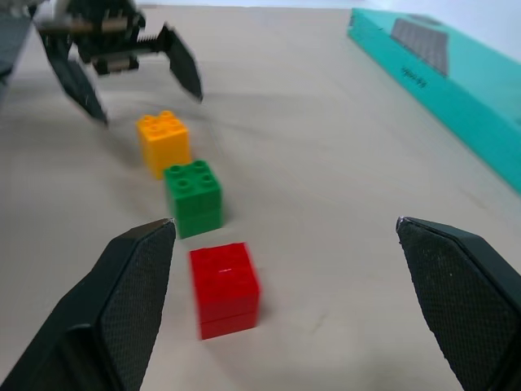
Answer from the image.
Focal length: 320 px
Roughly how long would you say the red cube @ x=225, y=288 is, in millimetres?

about 46 millimetres

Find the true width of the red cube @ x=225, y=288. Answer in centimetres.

about 3.0 centimetres

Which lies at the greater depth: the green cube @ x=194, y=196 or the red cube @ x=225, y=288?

the green cube

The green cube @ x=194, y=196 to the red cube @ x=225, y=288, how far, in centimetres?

about 6.7 centimetres

